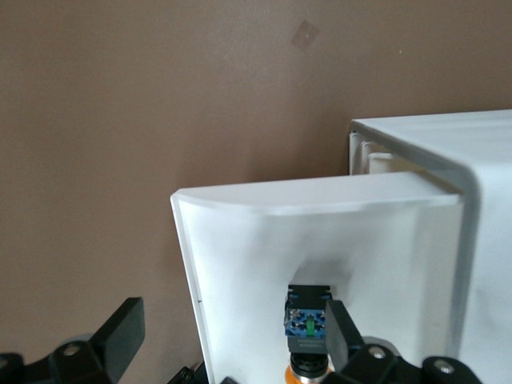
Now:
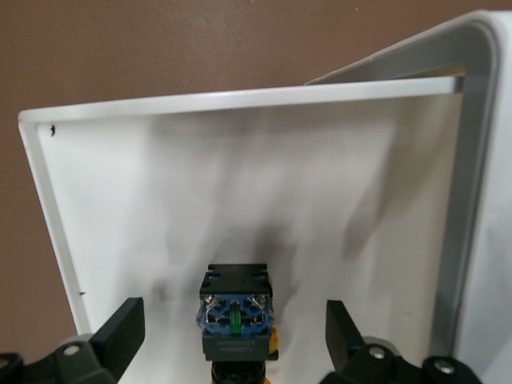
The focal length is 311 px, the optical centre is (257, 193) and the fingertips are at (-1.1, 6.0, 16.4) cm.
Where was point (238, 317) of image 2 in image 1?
[312, 324]
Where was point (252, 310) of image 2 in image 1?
[321, 320]
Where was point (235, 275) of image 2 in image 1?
[308, 295]
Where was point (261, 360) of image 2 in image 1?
[327, 353]
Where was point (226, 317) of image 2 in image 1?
[304, 323]
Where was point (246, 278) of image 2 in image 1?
[316, 297]
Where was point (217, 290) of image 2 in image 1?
[297, 305]
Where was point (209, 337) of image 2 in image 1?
[292, 336]
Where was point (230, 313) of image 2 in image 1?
[307, 321]
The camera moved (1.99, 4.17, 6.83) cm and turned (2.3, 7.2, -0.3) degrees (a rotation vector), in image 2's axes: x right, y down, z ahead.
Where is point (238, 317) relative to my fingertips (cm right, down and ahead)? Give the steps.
Match in image 1: (312, 324)
Lens distortion: small
With the camera's turn undone = (312, 324) rotated by (-2.3, -7.2, 0.3) degrees = (272, 337)
Parallax in x = 272 − 238 = 34 px
Pixels from centre = 272 − 257 = 15 px
Depth = (focal length × move right − pixels from centre × move ahead) ÷ parallax = (311 × 1.99 − 15 × 6.83) ÷ 34 = (618.89 − 102.45) ÷ 34 = 516.44 ÷ 34 = 15.2 cm
Right of the camera = (x − centre x) × depth ÷ focal length = (238 − 257) × 15.2 ÷ 311 = -0.9 cm
Down from the camera = (y − centre y) × depth ÷ focal length = (317 − 193) × 15.2 ÷ 311 = 6.1 cm
From the fingertips = (right, down, depth) − fingertips = (-0.9, 6.1, 15.2) − (-1.1, 6.0, 16.4) = (0.2, 0.1, -1.2) cm
Between the fingers? yes
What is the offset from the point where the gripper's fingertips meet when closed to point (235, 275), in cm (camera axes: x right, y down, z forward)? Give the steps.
Match in image 1: (308, 295)
Lens distortion: small
With the camera's turn undone = (308, 295) rotated by (-2.3, -7.2, 0.3) degrees = (268, 308)
Parallax in x = 268 − 235 = 33 px
Pixels from centre = 268 − 257 = 11 px
Depth = (focal length × move right − pixels from centre × move ahead) ÷ parallax = (311 × 1.99 − 11 × 6.83) ÷ 33 = (618.89 − 75.13) ÷ 33 = 543.76 ÷ 33 = 16.5 cm
Right of the camera = (x − centre x) × depth ÷ focal length = (235 − 257) × 16.5 ÷ 311 = -1.2 cm
Down from the camera = (y − centre y) × depth ÷ focal length = (275 − 193) × 16.5 ÷ 311 = 4.4 cm
From the fingertips = (right, down, depth) − fingertips = (-1.2, 4.4, 16.5) − (-1.1, 6.0, 16.4) = (-0.1, -1.6, 0.1) cm
Between the fingers? maybe
